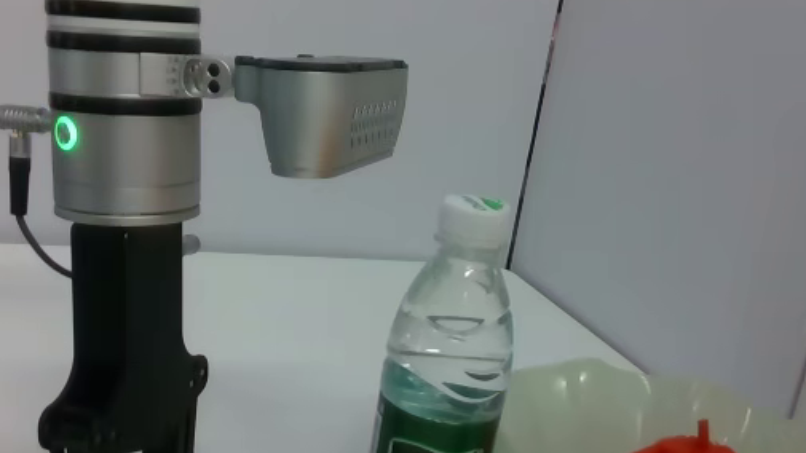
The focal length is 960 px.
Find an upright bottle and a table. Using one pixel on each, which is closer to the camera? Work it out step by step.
Upright bottle: at (444, 399), depth ~ 43.5 cm
Table: at (286, 351), depth ~ 68.7 cm
Depths: 43.5 < 68.7
Closer: upright bottle
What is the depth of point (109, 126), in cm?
34.5
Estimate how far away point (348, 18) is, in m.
0.850
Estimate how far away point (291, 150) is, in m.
0.345
